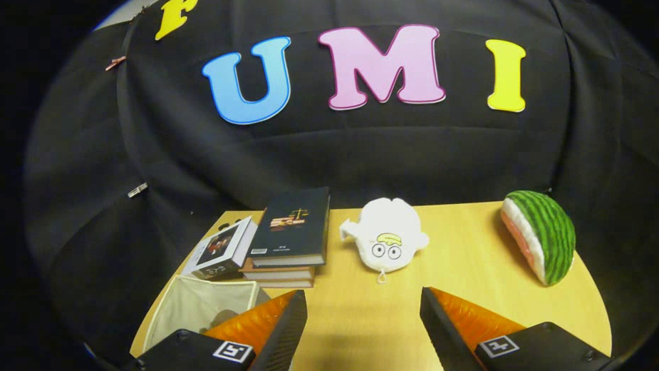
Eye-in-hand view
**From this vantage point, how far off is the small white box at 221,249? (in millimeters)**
I'd say 519 mm.

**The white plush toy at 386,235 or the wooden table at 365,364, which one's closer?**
The wooden table sits closer.

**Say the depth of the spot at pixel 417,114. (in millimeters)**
Close to 663 mm.

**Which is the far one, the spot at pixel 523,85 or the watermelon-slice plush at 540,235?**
I'd go with the spot at pixel 523,85.

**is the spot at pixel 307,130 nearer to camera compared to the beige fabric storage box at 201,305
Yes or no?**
No

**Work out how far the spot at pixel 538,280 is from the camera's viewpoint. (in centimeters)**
The spot at pixel 538,280 sits about 30.5 cm away.

